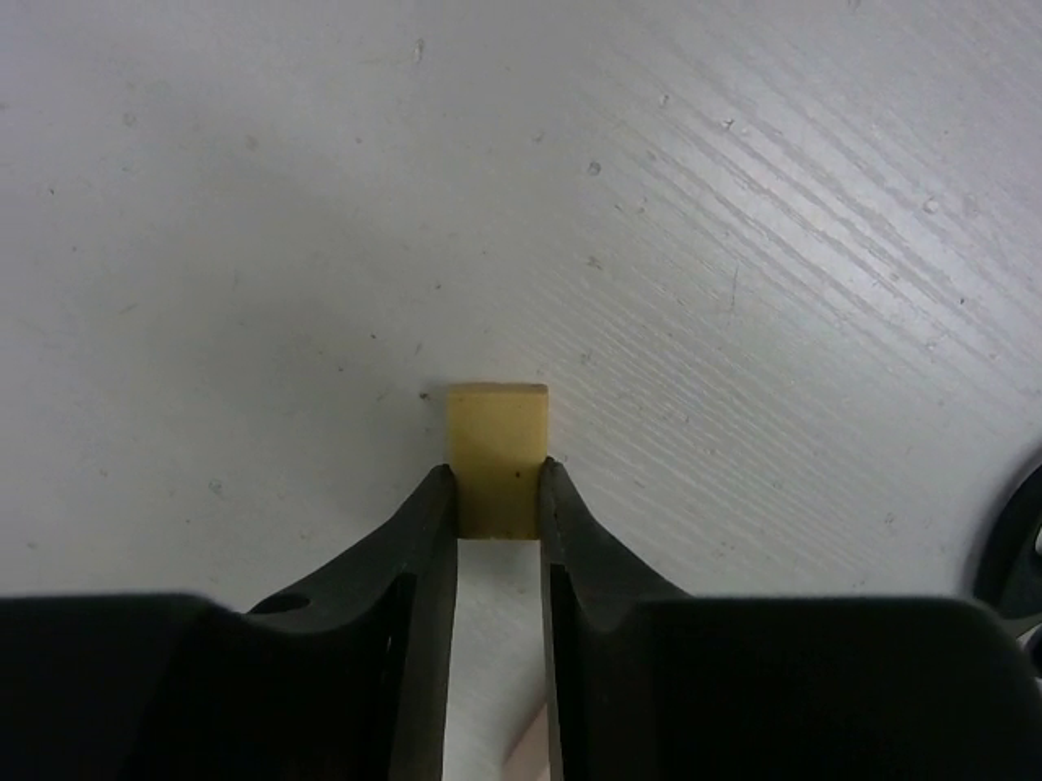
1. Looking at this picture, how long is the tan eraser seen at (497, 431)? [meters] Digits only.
0.035
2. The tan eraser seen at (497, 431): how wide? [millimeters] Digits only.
21
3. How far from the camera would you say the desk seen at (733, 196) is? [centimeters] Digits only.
13.8
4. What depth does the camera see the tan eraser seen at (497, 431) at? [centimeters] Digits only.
14.0
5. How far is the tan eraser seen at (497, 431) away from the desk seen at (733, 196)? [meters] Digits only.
0.072
